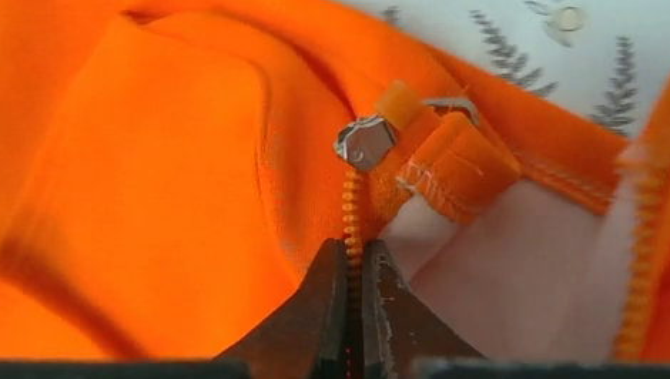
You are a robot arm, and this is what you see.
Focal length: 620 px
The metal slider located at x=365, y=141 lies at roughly 13.3 cm from the camera.
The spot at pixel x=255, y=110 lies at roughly 18.8 cm from the camera.
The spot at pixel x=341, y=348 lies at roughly 8.7 cm from the camera.
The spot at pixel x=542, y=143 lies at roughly 16.1 cm from the camera.
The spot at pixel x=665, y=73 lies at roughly 15.4 cm from the camera.
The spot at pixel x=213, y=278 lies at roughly 19.8 cm from the camera.
